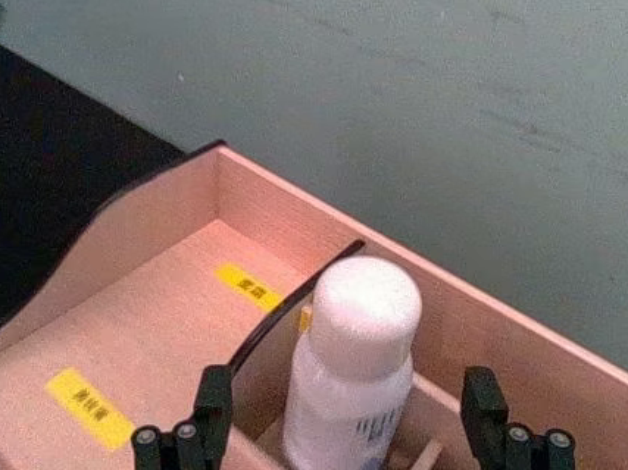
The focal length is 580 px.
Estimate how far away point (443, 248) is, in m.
0.433
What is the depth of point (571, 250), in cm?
36.9
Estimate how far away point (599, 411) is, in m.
0.251
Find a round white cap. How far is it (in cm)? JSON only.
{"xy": [365, 303], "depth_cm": 18.1}
